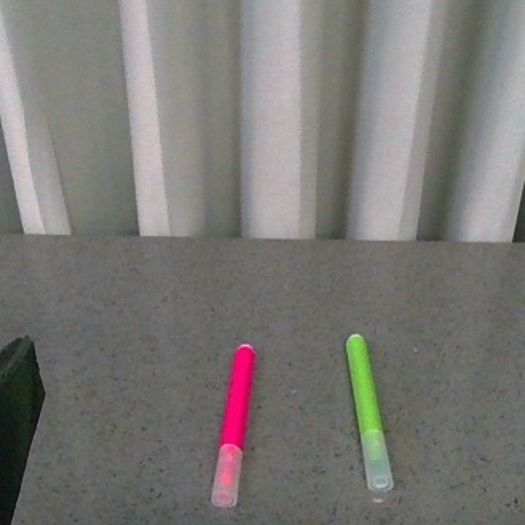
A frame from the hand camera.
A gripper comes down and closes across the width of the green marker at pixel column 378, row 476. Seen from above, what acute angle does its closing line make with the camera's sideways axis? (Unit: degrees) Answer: 0 degrees
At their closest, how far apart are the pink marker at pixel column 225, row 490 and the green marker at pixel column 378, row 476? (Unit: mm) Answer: 69 millimeters
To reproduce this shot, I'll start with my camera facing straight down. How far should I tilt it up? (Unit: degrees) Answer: 57 degrees
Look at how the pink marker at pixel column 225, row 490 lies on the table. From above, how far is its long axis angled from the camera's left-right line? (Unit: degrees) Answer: 85 degrees
